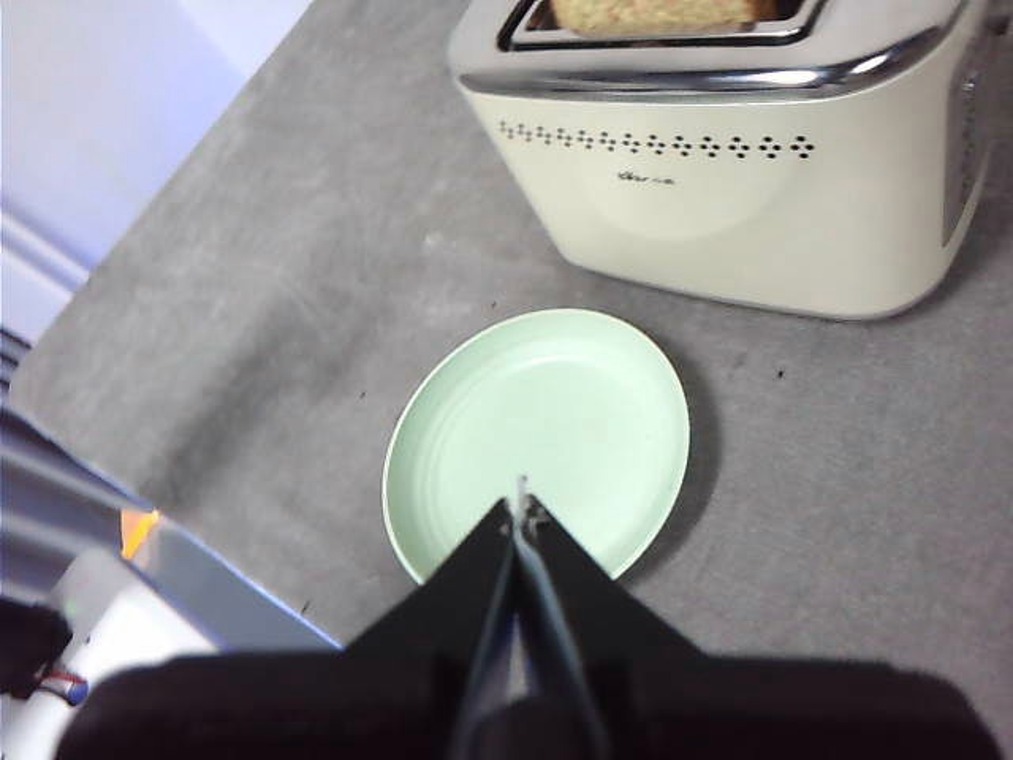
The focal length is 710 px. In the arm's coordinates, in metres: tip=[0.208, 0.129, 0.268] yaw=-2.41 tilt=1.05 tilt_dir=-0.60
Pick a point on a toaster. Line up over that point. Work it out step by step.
Toaster: pixel (789, 162)
Spot straight below the gripper: (726, 751)
Gap right in the picture ≈ 0.081 m
Gap up in the picture ≈ 0.200 m
Picture right, in the arm's axes = (cos(yaw), sin(yaw)) = (cos(-2.41), sin(-2.41)) = (-0.744, -0.668)
Picture up, in the arm's axes = (-sin(yaw), cos(yaw)) = (0.668, -0.744)
Move = gap right · picture right + gap up · picture up = 0.081 · (-0.744, -0.668) + 0.200 · (0.668, -0.744) = (0.073, -0.203) m
Goal = tip + move = (0.208, 0.129) + (0.073, -0.203) = (0.281, -0.074) m
Length of the move = √(0.073² + (-0.203)²) = 0.216 m
Lined up before the move (within 0.02 m)? 0.216 ≥ 0.02, so no
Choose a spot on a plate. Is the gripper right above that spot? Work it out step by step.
Plate: pixel (564, 399)
Spot straight below the gripper: (726, 751)
Gap right in the picture ≈ -0.066 m
Gap up in the picture ≈ 0.202 m
Picture right, in the arm's axes = (cos(yaw), sin(yaw)) = (cos(-2.41), sin(-2.41)) = (-0.744, -0.668)
Picture up, in the arm's axes = (-sin(yaw), cos(yaw)) = (0.668, -0.744)
Move = gap right · picture right + gap up · picture up = -0.066 · (-0.744, -0.668) + 0.202 · (0.668, -0.744) = (0.184, -0.106) m
Goal = tip + move = (0.208, 0.129) + (0.184, -0.106) = (0.392, 0.023) m
Length of the move = √(0.184² + (-0.106)²) = 0.212 m
Lined up (within 0.02 m)? 0.212 ≥ 0.02, so no
